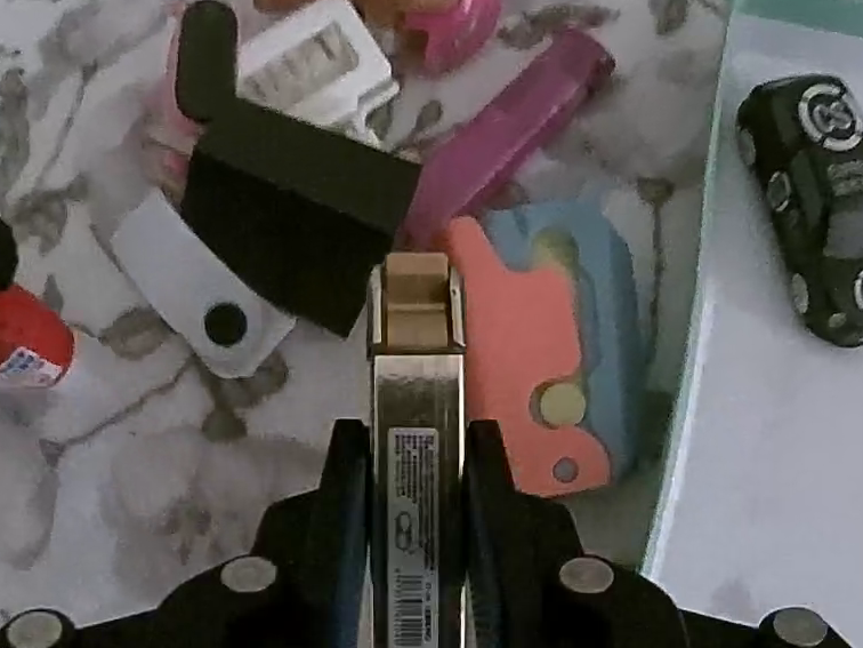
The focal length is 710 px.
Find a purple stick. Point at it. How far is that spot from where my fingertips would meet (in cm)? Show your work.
Where the fingertips would meet: pixel (412, 449), depth ≈ 12.9 cm
Purple stick: pixel (514, 137), depth ≈ 18.8 cm
Ahead = object depth - fingertip depth = 18.8 - 12.9 = 5.9 cm
Right of the fingertips ≈ 2.8 cm
Down from the fingertips ≈ -6.8 cm
Straight-line distance = √(ahead² + right² + down²) = √(5.9² + 2.8² + (-6.8)²) = 9.4 cm
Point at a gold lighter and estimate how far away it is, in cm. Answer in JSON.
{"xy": [418, 454], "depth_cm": 10.4}
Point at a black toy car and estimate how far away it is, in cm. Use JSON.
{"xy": [835, 221], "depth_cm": 14.1}
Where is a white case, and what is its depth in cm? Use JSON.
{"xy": [198, 292], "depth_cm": 14.9}
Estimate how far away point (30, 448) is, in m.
0.192
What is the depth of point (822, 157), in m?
0.143
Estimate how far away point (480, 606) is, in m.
0.087
